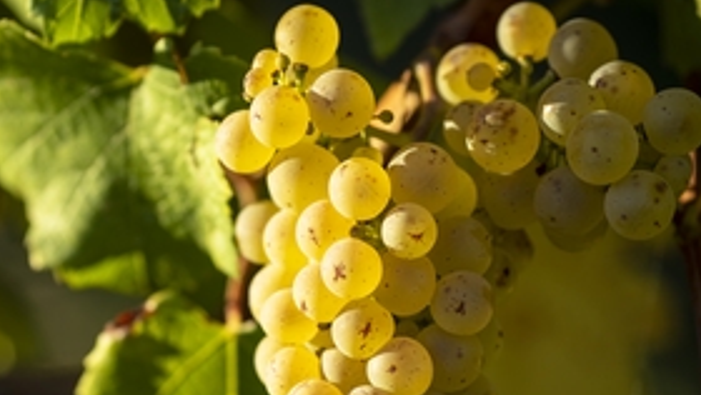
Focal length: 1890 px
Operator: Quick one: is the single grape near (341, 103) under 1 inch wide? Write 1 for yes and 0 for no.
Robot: 1
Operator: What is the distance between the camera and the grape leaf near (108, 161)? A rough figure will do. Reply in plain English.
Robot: About 18 inches from the camera.
